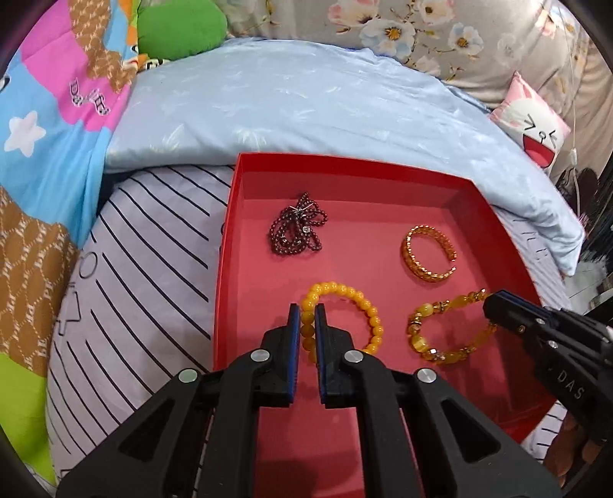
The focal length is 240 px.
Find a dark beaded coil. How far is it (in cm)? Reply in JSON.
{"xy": [292, 234], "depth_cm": 17.8}
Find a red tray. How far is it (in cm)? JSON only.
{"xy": [307, 445], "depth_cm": 10.1}
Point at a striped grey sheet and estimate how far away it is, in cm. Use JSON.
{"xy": [135, 320], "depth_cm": 12.5}
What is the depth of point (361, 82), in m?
0.404
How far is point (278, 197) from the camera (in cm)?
20.4
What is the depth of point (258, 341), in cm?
13.5
